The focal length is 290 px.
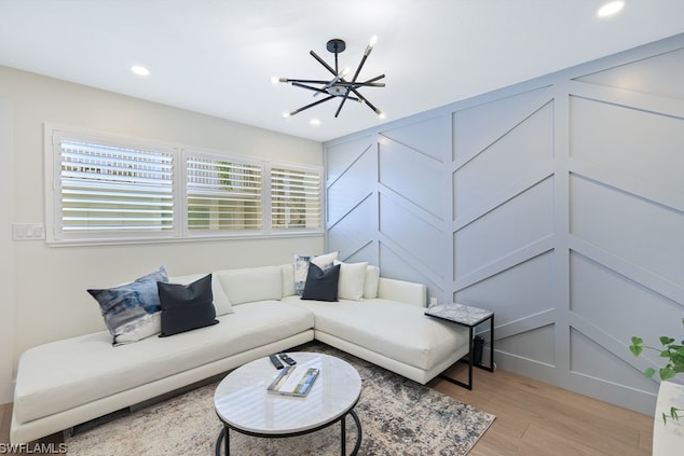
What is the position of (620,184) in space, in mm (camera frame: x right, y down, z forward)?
(2136, -331, 2242)

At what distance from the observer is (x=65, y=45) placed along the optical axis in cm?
211

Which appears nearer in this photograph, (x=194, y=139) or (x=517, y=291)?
(x=517, y=291)

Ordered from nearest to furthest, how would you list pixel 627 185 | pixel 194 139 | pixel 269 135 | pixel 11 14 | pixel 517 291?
pixel 11 14, pixel 627 185, pixel 517 291, pixel 194 139, pixel 269 135

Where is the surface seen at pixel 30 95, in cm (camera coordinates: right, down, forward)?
(-263, -112, 246)

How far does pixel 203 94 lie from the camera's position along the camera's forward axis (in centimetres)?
291

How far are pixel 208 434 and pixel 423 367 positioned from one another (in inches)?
62.2

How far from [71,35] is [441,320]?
364 cm

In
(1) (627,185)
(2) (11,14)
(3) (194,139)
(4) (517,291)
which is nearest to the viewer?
(2) (11,14)

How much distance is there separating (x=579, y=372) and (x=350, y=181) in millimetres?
3237

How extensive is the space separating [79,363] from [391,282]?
9.58ft

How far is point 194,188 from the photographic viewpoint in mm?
3387

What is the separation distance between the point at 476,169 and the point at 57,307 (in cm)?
409

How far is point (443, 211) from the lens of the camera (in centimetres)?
323

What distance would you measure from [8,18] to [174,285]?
206 centimetres

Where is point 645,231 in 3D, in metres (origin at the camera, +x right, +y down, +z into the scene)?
(2.23, 0.02, 2.15)

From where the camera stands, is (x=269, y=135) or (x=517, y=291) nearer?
(x=517, y=291)

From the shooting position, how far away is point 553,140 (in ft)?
8.29

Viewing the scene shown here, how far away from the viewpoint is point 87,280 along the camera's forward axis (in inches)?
106

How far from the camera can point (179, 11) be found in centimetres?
178

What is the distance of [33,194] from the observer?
246 centimetres

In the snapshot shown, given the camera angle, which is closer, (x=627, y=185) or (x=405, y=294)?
(x=627, y=185)

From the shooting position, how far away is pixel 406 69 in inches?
97.1
